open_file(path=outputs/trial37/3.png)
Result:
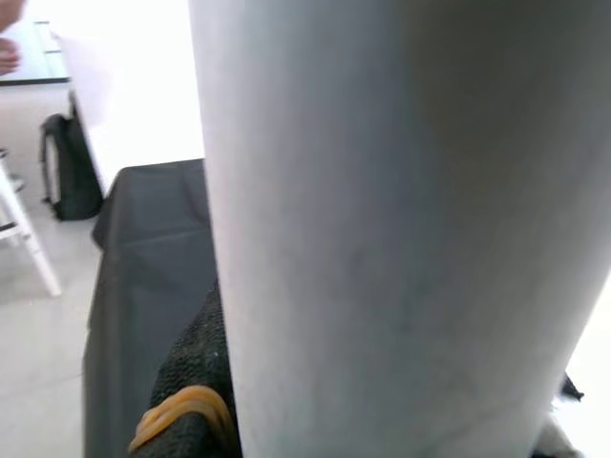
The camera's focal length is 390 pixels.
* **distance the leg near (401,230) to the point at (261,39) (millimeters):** 28
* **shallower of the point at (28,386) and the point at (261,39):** point at (261,39)
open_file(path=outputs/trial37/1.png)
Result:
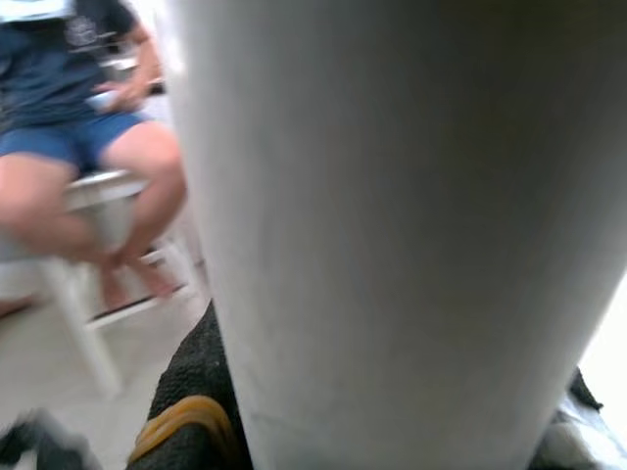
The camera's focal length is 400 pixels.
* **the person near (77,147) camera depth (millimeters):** 913
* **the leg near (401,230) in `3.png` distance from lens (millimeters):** 47
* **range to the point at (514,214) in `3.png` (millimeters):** 46
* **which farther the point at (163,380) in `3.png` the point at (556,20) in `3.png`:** point at (163,380) in `3.png`
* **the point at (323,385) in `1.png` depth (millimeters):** 61
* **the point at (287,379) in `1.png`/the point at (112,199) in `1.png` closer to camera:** point at (287,379) in `1.png`
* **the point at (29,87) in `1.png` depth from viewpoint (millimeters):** 901
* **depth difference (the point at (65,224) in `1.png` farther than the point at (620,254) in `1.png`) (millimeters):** 810
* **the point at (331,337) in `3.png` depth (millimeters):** 55
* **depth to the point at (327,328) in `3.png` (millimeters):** 55
